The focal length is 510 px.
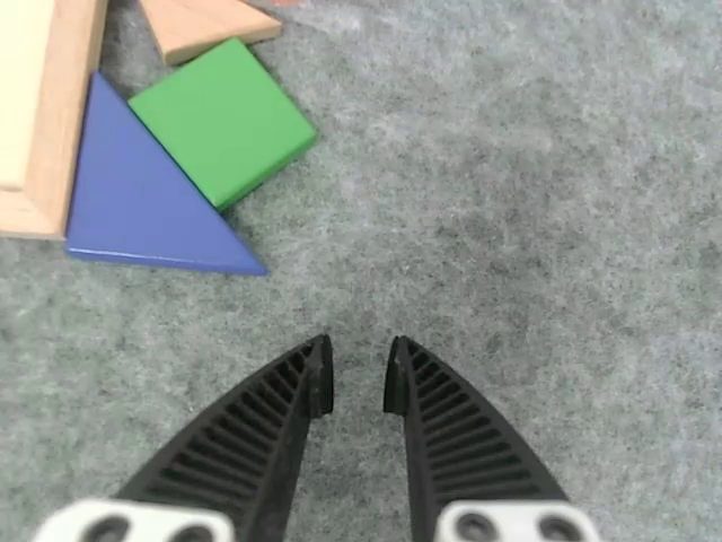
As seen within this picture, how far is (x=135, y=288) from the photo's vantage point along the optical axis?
136 millimetres

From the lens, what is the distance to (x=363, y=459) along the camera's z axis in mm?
142

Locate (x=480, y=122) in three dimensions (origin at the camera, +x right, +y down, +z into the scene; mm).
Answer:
(35, -48, 165)

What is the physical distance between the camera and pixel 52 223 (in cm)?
12.3

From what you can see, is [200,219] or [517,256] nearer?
[200,219]

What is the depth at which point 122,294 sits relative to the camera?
135 millimetres

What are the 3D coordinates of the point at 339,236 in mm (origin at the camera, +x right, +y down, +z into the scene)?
(-10, -10, 150)

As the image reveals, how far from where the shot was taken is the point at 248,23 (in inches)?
5.64

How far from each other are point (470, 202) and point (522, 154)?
0.025m

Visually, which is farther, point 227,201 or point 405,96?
point 405,96

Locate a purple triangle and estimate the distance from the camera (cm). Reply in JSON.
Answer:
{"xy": [141, 202], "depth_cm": 12.8}

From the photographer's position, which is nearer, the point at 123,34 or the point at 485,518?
the point at 485,518

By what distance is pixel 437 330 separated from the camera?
15.4 centimetres

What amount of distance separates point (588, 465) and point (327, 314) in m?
0.095

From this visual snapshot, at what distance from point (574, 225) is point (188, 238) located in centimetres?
12.0

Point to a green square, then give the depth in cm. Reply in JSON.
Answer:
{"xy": [222, 119], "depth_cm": 13.7}

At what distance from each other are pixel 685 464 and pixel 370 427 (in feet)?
0.356

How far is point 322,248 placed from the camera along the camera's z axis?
148mm

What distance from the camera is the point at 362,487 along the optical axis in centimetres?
14.0
